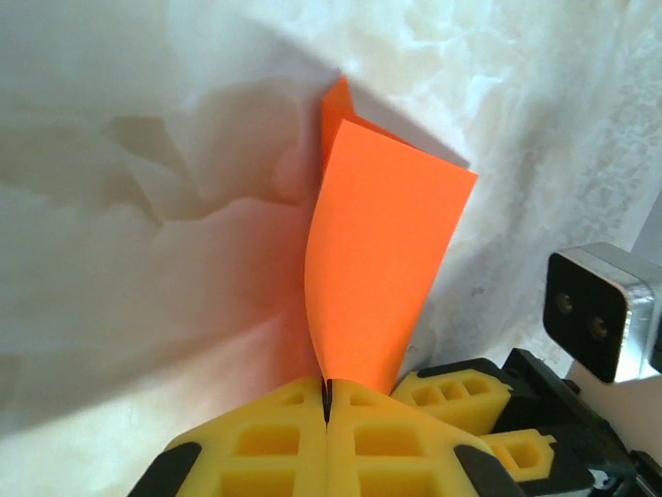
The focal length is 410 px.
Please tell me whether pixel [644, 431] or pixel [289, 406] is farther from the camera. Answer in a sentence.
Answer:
Seen from the camera, of pixel [644, 431] and pixel [289, 406] the further one is pixel [644, 431].
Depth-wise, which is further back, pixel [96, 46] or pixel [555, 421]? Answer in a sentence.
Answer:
Measured from the camera, the farther of pixel [96, 46] and pixel [555, 421] is pixel [555, 421].
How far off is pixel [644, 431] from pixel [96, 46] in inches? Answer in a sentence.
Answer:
The direct distance between pixel [96, 46] and pixel [644, 431] works out to 7.9 inches.
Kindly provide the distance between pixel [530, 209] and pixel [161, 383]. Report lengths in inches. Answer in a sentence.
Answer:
Pixel [161, 383] lies at a distance from pixel [530, 209] of about 7.6 inches.
